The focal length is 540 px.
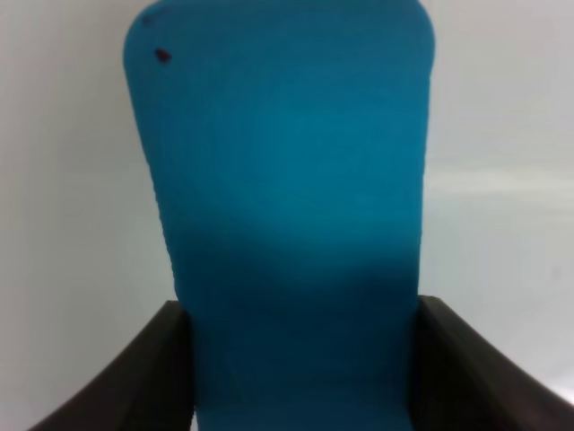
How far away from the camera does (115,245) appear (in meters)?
0.352

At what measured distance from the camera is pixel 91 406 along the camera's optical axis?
8.5 cm

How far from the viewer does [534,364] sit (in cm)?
9.0

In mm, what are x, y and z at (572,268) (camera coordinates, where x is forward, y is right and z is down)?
(304, 161, 27)

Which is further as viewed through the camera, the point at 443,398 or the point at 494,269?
the point at 494,269

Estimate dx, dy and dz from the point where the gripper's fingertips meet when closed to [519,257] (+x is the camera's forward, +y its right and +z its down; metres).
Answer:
(0.189, 0.128, -0.009)

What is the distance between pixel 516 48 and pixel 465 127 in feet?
0.173

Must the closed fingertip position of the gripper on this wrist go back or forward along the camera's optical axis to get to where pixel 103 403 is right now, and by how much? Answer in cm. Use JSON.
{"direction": "back", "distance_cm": 3.2}

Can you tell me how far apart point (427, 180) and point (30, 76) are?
27.1 centimetres

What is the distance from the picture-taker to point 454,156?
1.035ft

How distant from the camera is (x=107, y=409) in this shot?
0.088m

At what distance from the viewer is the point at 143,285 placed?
349 millimetres

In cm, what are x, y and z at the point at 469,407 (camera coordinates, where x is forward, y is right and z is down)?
(9.8, 3.3, 3.4)

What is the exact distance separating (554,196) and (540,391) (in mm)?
250

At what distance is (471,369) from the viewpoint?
101 millimetres

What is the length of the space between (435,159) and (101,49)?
0.227 meters

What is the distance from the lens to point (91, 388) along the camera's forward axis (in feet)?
0.289

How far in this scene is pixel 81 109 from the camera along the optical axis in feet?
1.183

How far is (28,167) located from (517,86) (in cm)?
31.2

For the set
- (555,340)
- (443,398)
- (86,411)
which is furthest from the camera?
(555,340)

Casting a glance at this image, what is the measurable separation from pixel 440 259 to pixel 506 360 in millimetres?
223

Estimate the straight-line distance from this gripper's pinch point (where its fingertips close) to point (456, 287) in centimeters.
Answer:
21.5

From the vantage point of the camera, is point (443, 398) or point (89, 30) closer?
point (443, 398)

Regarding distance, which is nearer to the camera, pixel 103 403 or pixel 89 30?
pixel 103 403

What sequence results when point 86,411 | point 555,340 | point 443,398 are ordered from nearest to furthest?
point 86,411, point 443,398, point 555,340

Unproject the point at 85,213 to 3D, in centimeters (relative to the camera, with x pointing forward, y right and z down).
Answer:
(35.6, -13.0, -0.4)

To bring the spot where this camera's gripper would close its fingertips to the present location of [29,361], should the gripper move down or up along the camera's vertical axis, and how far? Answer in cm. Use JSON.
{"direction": "down", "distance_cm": 6.3}
